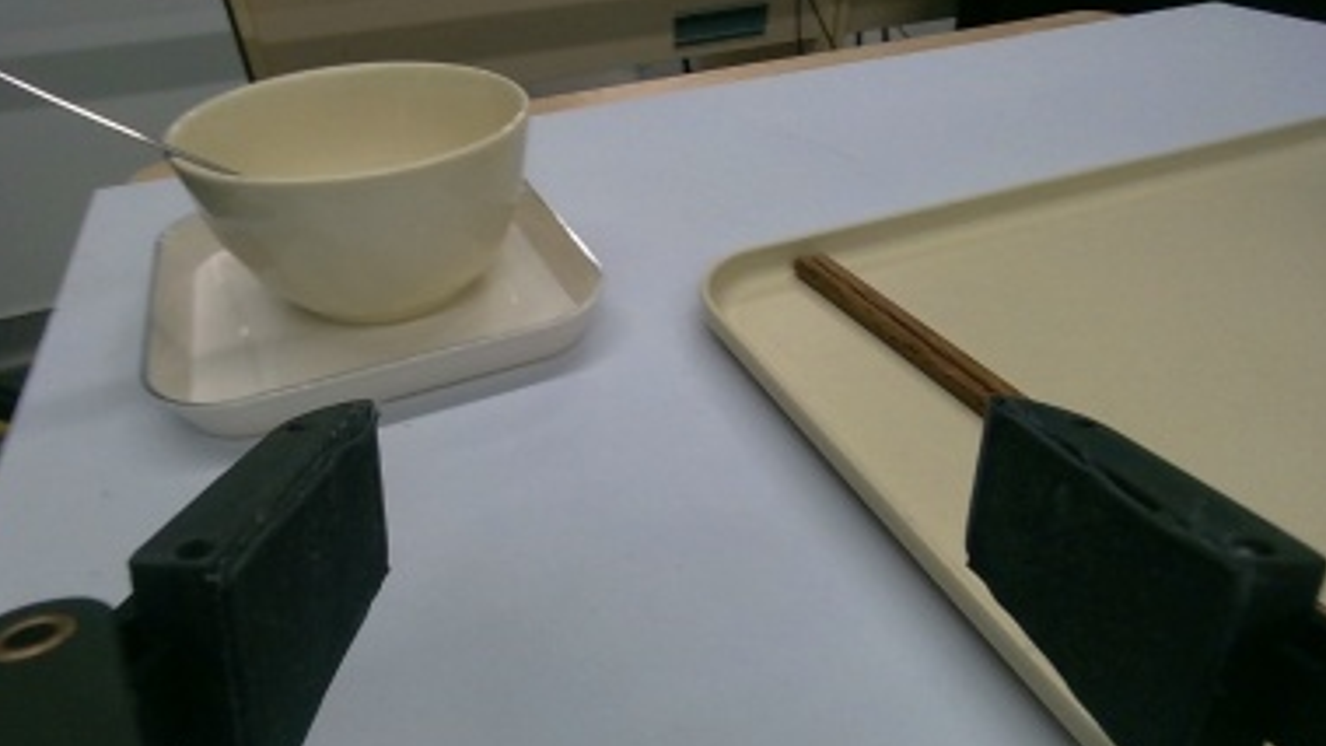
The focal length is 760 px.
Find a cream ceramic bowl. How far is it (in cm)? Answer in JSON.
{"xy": [372, 148], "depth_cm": 31.4}
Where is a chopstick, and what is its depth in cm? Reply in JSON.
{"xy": [900, 330], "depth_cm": 25.1}
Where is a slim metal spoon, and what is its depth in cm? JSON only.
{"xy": [169, 148], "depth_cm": 23.9}
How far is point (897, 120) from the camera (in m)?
0.424
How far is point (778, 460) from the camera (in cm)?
21.7
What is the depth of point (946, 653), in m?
0.167
